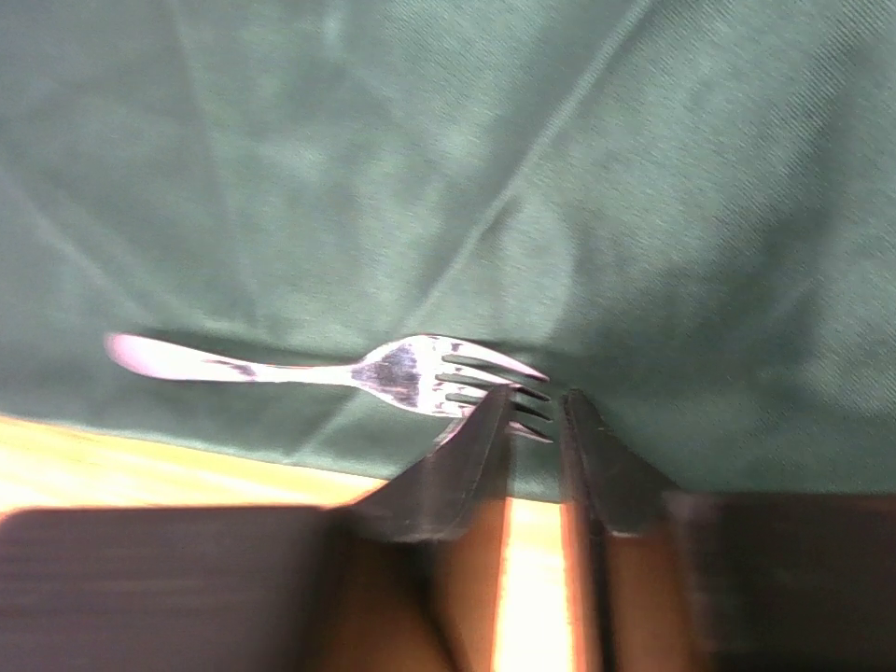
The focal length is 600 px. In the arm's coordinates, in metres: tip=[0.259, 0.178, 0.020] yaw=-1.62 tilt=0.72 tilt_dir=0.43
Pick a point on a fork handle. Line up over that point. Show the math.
Fork handle: at (152, 357)
Spot straight below the gripper: (539, 398)
Error right in the picture ≈ -0.145 m
Error up in the picture ≈ -0.004 m
Picture right, in the arm's axes = (cos(yaw), sin(yaw)) = (cos(-1.62), sin(-1.62)) = (-0.049, -0.999)
Picture up, in the arm's axes = (-sin(yaw), cos(yaw)) = (0.999, -0.049)
Move = error right × picture right + error up × picture up = -0.145 × (-0.049, -0.999) + (-0.004) × (0.999, -0.049) = (0.003, 0.145) m
Goal = tip + move = (0.259, 0.178) + (0.003, 0.145) = (0.262, 0.323) m
Distance to move = √(0.003² + 0.145²) = 0.145 m
Lined up to begin with (within 0.02 m)? 0.145 ≥ 0.02, so no
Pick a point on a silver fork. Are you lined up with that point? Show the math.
Silver fork: at (405, 367)
Spot straight below the gripper: (539, 398)
Error right in the picture ≈ -0.040 m
Error up in the picture ≈ 0.004 m
Picture right, in the arm's axes = (cos(yaw), sin(yaw)) = (cos(-1.62), sin(-1.62)) = (-0.049, -0.999)
Picture up, in the arm's axes = (-sin(yaw), cos(yaw)) = (0.999, -0.049)
Move = error right × picture right + error up × picture up = -0.040 × (-0.049, -0.999) + 0.004 × (0.999, -0.049) = (0.006, 0.040) m
Goal = tip + move = (0.259, 0.178) + (0.006, 0.040) = (0.265, 0.218) m
Distance to move = √(0.006² + 0.040²) = 0.040 m
Lined up (within 0.02 m)? 0.040 ≥ 0.02, so no
